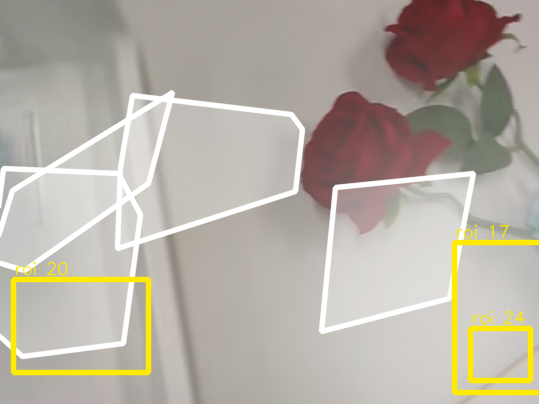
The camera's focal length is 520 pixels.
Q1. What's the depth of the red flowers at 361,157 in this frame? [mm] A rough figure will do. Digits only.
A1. 320

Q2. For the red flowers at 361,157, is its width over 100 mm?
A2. no

